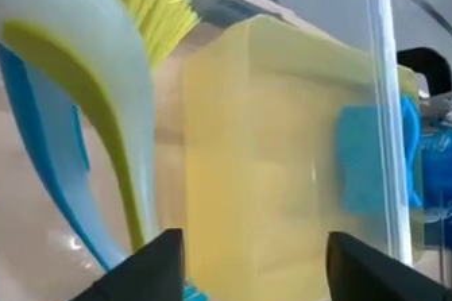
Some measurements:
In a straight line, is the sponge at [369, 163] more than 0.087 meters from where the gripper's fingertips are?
Yes
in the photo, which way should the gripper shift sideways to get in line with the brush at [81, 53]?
Left
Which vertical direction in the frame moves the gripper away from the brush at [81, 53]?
Down
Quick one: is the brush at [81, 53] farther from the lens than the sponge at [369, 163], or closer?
Closer
